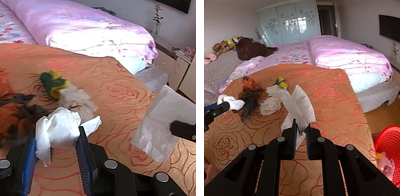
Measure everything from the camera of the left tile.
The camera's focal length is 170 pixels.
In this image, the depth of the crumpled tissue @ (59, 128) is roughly 107 millimetres.
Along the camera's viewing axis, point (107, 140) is 250 millimetres out.
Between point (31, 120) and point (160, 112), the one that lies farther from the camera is point (160, 112).
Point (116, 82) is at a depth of 393 millimetres.
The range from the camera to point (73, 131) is 109 millimetres.
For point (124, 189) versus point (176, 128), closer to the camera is point (124, 189).
